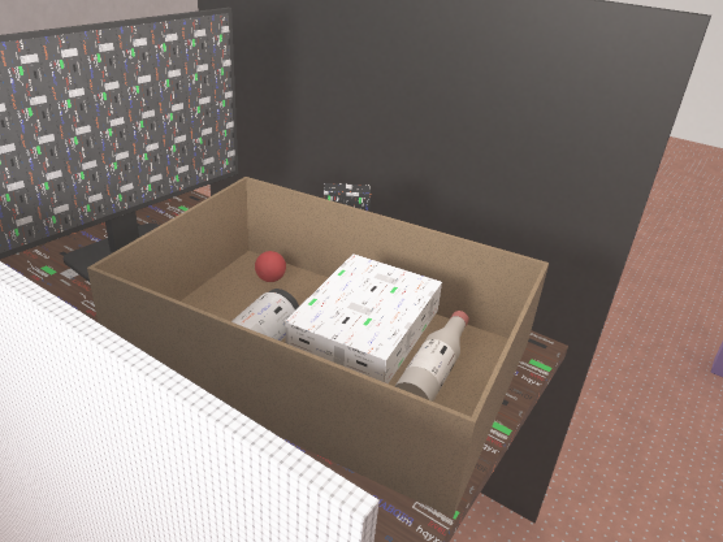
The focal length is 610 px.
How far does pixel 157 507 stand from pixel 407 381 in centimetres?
39.7

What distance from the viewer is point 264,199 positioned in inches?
47.35

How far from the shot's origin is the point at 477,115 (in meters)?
1.367

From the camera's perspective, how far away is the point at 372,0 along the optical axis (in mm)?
1392

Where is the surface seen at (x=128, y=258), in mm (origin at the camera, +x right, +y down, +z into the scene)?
(-372, -21, 962)

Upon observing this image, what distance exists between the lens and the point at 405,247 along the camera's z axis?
110.6 centimetres

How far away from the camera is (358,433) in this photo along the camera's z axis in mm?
792

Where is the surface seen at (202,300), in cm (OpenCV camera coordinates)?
(-29.7, 5.6, 112.8)

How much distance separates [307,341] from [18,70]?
61.9 cm

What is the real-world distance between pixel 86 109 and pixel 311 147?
730 millimetres

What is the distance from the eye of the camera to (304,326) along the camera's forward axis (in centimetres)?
86.6

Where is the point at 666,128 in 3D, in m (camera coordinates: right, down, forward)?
(0.577, -0.271, 1.166)

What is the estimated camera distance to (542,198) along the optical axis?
1.365 metres

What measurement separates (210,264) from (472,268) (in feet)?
1.636

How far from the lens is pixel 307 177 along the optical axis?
1739mm

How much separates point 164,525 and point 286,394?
0.235 metres

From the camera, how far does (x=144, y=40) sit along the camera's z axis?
3.524 ft
